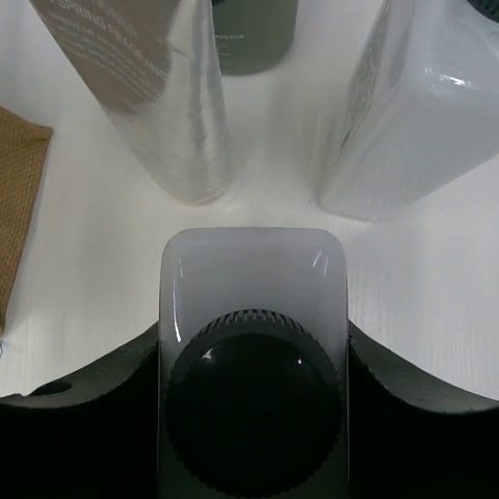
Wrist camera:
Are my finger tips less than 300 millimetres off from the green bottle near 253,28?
yes

